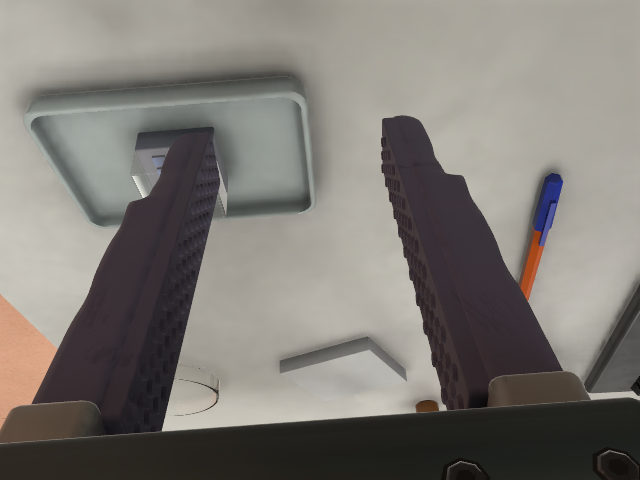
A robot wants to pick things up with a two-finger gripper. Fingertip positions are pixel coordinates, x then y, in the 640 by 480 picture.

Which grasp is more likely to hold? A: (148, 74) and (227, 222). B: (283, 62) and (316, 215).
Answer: A

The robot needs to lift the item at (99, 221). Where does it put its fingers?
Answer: [[155, 72], [207, 223]]

